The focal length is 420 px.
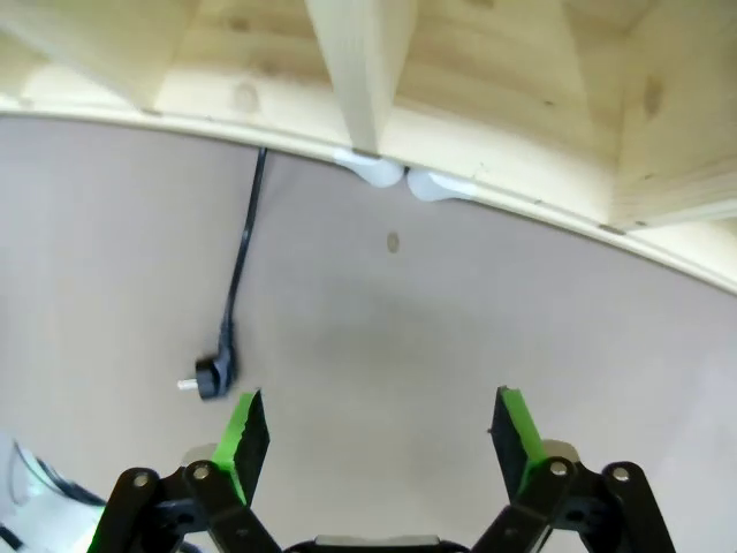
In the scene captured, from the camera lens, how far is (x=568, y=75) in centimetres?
26.3

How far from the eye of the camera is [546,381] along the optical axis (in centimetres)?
34.1

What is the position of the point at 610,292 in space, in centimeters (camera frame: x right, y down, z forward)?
(21.9, 0.7, 33.6)

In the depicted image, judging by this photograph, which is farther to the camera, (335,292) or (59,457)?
(59,457)

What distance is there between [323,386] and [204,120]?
9.49 inches

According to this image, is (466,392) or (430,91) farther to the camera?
(466,392)

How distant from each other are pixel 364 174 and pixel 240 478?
0.851ft

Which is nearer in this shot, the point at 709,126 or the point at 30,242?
the point at 709,126

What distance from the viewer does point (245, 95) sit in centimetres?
28.0

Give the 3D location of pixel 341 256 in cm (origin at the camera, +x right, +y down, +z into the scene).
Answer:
(-2.3, -2.4, 34.9)

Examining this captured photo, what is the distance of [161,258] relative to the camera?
1.176ft

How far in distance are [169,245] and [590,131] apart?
1.208ft

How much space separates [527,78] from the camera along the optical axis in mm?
266

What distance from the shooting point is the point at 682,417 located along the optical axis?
0.332 m

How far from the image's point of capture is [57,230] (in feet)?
1.202

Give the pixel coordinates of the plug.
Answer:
(213,373)

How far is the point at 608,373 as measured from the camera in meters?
0.337

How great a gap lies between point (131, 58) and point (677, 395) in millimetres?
565
